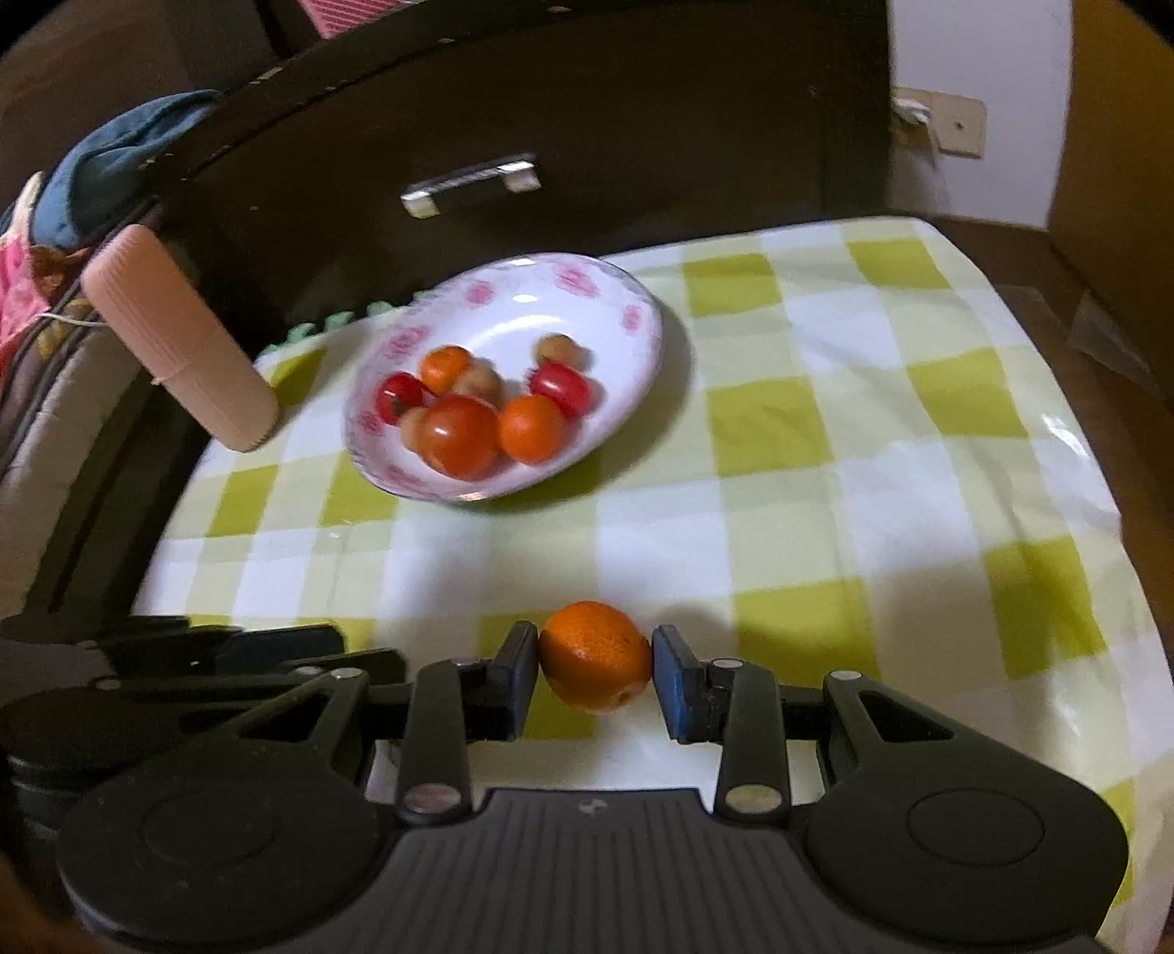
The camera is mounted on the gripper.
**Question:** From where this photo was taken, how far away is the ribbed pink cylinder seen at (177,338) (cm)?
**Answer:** 26.0 cm.

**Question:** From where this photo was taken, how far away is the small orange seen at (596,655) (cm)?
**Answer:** 13.5 cm.

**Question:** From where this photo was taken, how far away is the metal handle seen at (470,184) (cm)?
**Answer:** 30.0 cm.

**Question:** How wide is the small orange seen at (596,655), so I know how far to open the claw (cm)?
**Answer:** 2.8 cm.

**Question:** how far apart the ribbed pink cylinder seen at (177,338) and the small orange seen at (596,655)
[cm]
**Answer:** 32.5 cm.

